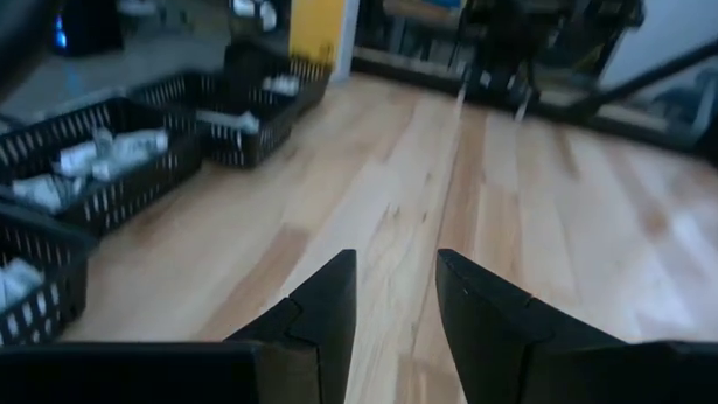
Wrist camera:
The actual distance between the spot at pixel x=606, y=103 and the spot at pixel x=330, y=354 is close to 73.0 centimeters.
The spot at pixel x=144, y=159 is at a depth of 29.2 centimeters.
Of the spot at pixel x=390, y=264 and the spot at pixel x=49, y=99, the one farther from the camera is the spot at pixel x=49, y=99.
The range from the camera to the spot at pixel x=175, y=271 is 26.9 centimeters.
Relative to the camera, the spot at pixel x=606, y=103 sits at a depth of 62.9 centimeters.
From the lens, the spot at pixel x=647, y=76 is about 58.6 centimeters away.
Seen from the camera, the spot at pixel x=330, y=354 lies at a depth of 6.7 centimeters.
